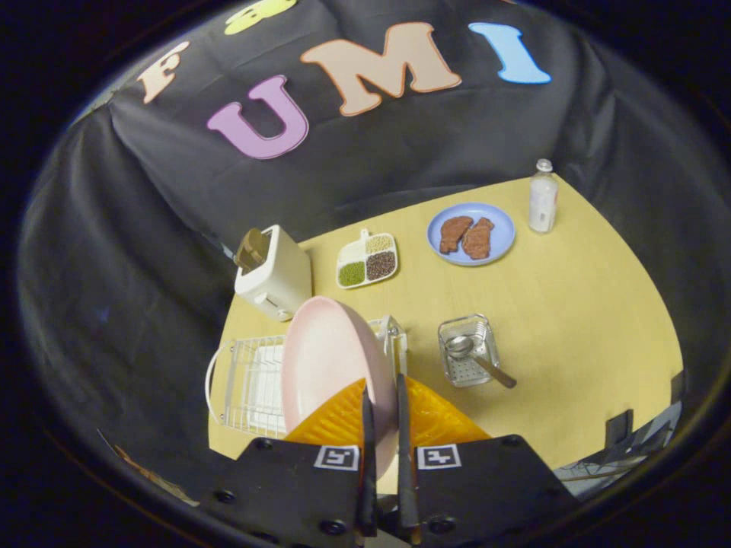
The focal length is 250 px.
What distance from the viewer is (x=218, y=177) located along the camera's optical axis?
673mm

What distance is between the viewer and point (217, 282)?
868 mm

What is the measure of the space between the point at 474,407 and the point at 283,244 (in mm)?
567

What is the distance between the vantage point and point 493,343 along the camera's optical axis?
0.343 metres

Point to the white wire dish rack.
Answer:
[247, 384]

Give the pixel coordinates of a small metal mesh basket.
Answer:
[468, 351]

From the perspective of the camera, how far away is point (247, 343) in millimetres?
617

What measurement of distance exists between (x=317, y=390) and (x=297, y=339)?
2.73 inches

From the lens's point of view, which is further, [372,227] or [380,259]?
[372,227]

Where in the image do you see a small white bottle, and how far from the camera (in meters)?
[543,198], 0.378 meters

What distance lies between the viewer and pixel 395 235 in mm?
635

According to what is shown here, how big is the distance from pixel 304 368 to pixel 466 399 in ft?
0.879

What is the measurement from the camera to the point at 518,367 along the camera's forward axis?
0.325 meters

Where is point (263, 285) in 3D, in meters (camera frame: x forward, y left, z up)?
(0.497, 0.217, -0.025)

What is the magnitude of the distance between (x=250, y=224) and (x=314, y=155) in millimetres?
376

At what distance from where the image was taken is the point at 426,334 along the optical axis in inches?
17.20

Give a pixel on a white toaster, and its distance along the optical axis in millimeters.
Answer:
(274,272), 501 millimeters

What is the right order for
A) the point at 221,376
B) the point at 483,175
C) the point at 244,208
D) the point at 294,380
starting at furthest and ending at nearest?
the point at 244,208 > the point at 483,175 > the point at 221,376 > the point at 294,380

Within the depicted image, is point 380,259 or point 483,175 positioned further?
point 483,175

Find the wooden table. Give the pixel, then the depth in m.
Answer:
[581,320], 0.312 m

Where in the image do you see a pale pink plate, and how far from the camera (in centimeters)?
[325, 361], 23.2 centimeters

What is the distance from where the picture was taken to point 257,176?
0.701m

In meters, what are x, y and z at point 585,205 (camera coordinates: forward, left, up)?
(0.432, -0.559, 0.215)
